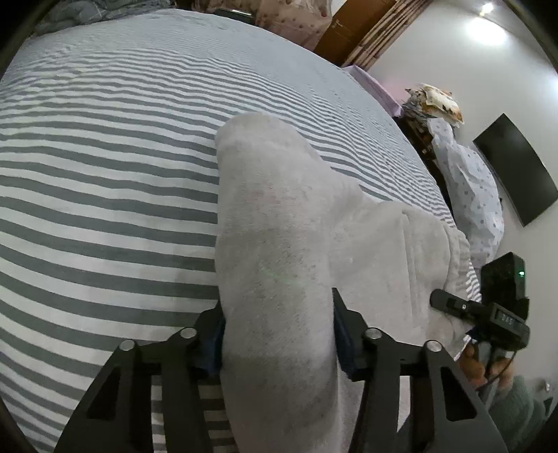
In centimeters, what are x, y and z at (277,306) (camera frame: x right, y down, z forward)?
(0.0, 3.0, 8.6)

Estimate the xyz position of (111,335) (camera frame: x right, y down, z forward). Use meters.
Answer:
(-0.089, 0.053, 0.078)

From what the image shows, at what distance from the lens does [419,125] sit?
4.781 ft

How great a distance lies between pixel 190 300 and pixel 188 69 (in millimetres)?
328

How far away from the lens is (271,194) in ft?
0.35

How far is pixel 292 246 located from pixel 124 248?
95 mm

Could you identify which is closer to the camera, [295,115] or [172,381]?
[172,381]

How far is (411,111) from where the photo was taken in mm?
1491

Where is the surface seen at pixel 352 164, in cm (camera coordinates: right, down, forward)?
(11.8, -11.3, 31.1)

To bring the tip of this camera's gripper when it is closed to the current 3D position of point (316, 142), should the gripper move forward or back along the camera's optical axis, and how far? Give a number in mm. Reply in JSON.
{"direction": "forward", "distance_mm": 154}

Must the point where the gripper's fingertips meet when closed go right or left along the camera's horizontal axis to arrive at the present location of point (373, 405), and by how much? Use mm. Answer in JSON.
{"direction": "right", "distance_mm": 28}

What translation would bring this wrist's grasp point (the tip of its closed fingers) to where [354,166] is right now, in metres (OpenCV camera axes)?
(0.120, -0.145, 0.179)

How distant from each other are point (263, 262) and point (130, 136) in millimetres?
155

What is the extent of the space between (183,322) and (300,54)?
106.2 cm

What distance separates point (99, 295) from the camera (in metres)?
0.08

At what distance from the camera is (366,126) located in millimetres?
497

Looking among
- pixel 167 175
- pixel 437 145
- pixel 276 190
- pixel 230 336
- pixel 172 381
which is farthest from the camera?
pixel 437 145

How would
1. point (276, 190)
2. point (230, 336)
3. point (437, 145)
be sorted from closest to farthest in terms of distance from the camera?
point (230, 336) → point (276, 190) → point (437, 145)

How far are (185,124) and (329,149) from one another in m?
0.21

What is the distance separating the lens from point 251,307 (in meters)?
0.09

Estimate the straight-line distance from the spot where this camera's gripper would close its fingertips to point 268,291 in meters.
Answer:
0.04

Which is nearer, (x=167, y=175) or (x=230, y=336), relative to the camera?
(x=230, y=336)

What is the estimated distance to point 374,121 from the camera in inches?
23.46

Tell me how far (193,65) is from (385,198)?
0.39 metres

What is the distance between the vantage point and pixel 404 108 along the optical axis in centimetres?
154.9

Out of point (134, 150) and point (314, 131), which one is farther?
point (314, 131)

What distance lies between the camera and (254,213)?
0.10 meters
